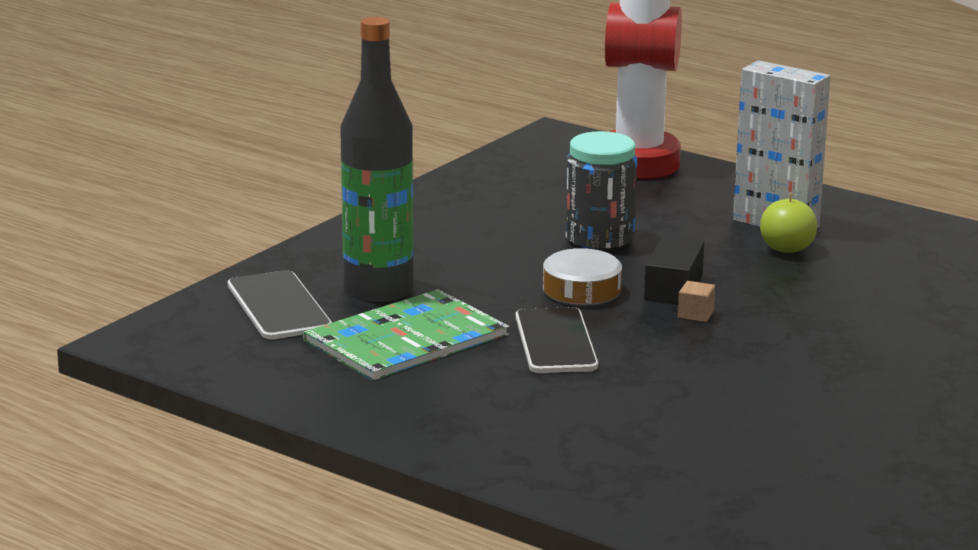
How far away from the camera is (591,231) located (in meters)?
2.48

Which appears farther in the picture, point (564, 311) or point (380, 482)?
point (564, 311)

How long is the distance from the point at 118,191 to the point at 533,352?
2.36m

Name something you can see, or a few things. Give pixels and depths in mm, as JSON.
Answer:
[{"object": "bottle", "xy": [377, 179], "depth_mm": 2303}, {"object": "can", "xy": [582, 277], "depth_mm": 2338}]

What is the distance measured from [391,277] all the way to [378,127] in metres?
0.17

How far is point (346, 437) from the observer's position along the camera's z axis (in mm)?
2073

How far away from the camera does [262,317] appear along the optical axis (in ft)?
7.55

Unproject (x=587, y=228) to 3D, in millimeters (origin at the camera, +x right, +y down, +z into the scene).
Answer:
(111, -53, 2480)

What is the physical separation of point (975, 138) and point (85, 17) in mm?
2231

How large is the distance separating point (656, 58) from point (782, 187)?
0.24 metres

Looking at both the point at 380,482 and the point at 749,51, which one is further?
the point at 749,51

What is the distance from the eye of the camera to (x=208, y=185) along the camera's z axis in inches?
176.06

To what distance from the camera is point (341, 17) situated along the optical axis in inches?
218.68

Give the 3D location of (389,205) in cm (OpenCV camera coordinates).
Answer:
(-10.5, -7.3, 231.8)

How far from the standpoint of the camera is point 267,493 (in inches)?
129.97

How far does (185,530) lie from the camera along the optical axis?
320.0cm

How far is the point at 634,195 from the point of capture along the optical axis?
2487mm

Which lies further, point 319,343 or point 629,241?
point 629,241
